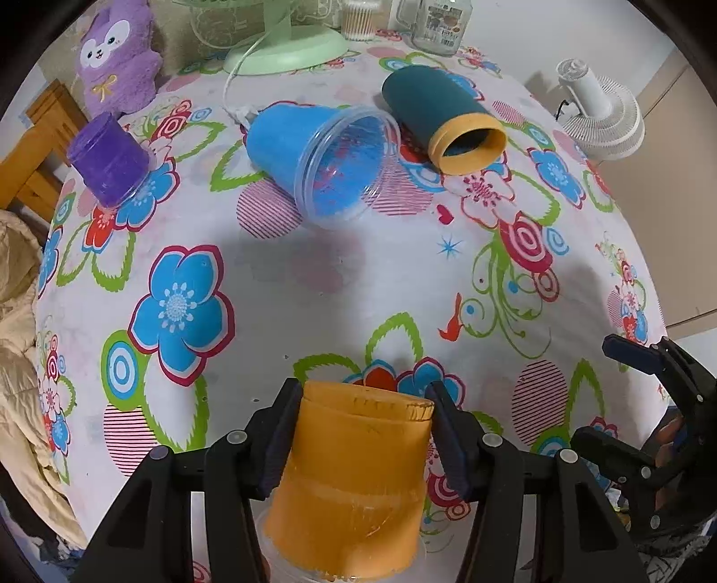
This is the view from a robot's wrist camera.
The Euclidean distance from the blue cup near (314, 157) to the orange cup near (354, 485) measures 13.6 cm.
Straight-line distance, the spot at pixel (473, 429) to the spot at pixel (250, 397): 12.0 cm.
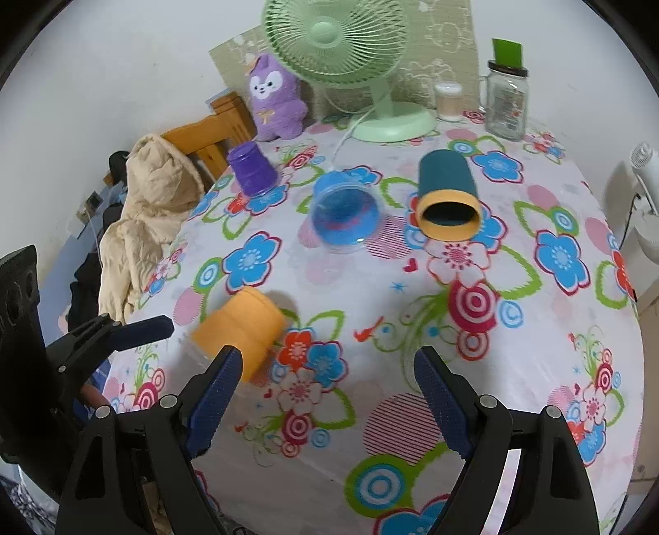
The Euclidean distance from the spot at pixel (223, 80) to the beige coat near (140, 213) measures 47.0 cm.
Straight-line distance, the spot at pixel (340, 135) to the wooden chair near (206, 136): 43.4 cm.
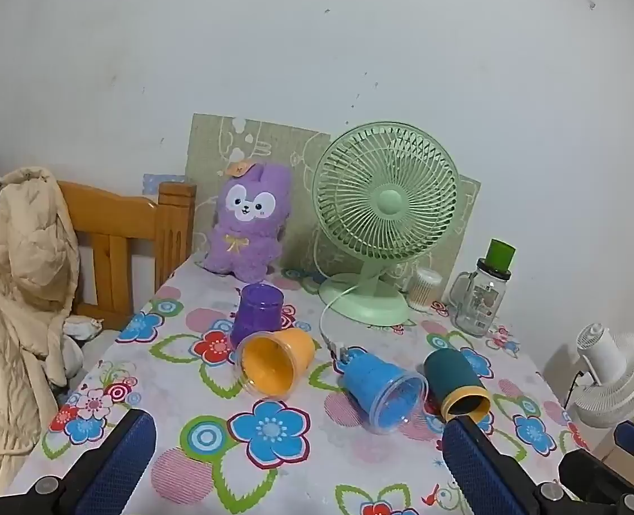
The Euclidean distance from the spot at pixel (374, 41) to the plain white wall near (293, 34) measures 15.4 cm.
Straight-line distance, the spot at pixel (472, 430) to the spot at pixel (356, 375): 29.4 cm.
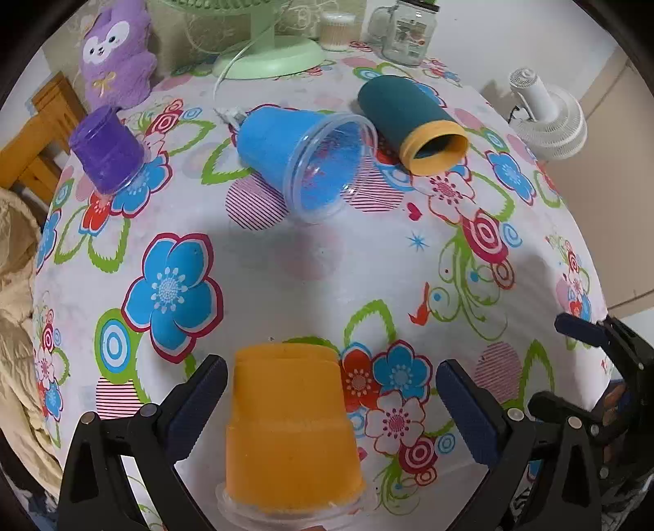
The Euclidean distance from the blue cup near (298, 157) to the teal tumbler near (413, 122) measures 11.0 cm.
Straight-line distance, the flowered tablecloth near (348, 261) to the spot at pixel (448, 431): 14.2 cm.
